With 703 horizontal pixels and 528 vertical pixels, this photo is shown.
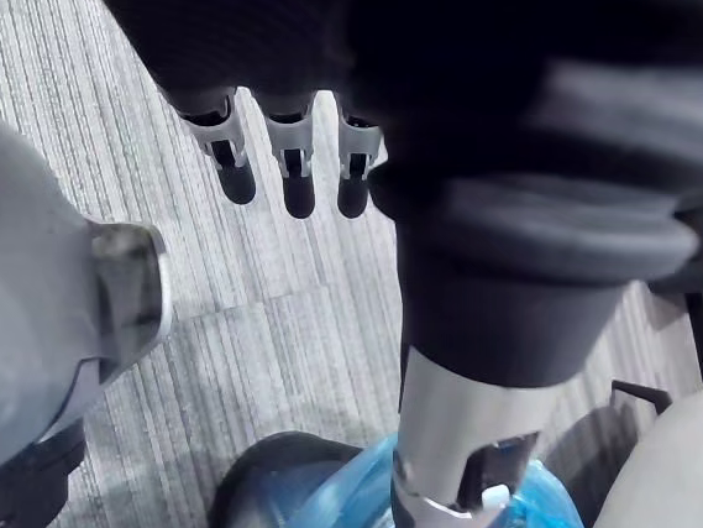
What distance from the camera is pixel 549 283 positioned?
55 millimetres

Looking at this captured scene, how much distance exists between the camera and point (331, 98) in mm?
507

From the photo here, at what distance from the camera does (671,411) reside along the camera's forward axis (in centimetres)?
64.2

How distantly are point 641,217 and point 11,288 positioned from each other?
132 millimetres

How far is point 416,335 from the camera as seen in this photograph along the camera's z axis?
7.3 cm

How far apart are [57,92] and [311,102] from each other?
364 mm

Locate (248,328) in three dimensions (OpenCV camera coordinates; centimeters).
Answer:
(-11.2, 7.0, 41.2)

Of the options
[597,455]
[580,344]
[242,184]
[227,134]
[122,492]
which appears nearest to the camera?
[580,344]

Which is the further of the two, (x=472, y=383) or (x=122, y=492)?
(x=122, y=492)

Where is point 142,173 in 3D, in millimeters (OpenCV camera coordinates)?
(-207, -90, 380)

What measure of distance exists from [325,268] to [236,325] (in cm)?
12.6

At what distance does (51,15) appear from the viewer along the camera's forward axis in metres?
0.359

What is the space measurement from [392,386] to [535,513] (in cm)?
29.6

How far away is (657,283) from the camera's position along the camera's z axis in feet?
3.246

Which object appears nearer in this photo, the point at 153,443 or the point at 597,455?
the point at 153,443

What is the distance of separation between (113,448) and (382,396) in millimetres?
292

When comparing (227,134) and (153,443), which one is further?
(153,443)

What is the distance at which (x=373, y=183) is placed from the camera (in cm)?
6.8

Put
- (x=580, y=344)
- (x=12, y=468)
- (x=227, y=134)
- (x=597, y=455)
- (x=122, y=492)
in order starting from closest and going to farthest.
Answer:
1. (x=580, y=344)
2. (x=12, y=468)
3. (x=227, y=134)
4. (x=122, y=492)
5. (x=597, y=455)

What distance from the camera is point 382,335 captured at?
0.500 metres

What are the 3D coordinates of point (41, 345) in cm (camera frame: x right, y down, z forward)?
(-8.0, 2.1, 9.9)

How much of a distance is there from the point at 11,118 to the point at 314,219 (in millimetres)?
293

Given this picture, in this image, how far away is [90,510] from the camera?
12.82 inches
